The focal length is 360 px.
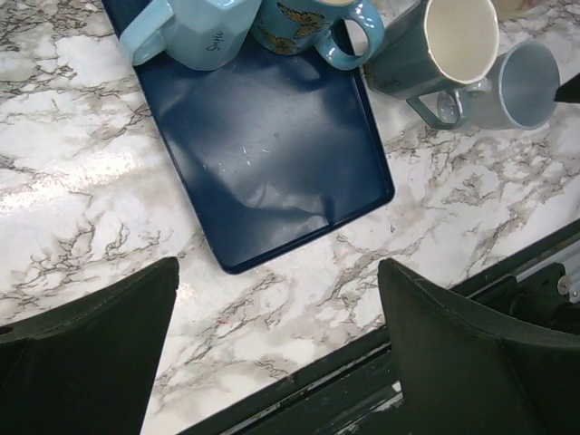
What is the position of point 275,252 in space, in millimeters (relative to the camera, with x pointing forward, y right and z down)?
(372, -18, 32)

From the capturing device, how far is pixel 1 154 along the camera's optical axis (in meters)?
0.285

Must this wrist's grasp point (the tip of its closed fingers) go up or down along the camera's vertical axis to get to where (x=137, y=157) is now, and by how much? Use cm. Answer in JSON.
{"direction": "up", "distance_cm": 7.7}

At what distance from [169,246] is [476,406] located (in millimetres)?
309

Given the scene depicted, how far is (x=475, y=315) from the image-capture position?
0.084m

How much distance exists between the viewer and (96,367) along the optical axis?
0.088 m

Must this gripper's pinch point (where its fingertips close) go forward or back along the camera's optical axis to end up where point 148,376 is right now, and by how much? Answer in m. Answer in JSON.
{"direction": "back", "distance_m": 0.030}

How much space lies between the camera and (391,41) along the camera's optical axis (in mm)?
330

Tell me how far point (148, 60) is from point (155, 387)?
309 millimetres

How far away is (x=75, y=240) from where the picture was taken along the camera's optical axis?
0.310 m

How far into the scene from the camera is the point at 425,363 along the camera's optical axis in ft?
0.321

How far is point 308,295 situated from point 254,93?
0.221 meters

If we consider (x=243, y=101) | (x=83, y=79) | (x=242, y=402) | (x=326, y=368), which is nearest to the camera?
(x=83, y=79)

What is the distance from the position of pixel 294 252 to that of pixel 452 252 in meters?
0.222

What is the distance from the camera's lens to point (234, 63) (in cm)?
34.2

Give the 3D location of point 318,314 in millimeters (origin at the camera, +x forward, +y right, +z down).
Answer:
(402, 30, 105)

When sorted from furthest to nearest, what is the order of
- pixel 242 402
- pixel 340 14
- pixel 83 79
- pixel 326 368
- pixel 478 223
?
pixel 478 223 > pixel 326 368 > pixel 242 402 > pixel 83 79 > pixel 340 14

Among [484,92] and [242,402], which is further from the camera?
[242,402]

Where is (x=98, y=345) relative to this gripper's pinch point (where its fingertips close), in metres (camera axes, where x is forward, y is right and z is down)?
(-0.060, -0.043, 0.013)

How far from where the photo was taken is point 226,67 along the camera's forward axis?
1.114 feet

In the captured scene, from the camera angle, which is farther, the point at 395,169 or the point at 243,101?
the point at 395,169

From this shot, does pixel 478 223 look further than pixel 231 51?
Yes

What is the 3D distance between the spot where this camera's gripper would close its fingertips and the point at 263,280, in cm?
23.1

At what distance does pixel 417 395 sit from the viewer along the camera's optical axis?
4.10 inches

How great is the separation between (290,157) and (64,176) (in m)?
0.207

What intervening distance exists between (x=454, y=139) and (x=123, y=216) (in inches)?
15.38

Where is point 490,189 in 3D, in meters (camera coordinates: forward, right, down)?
(0.474, 0.267, -0.043)
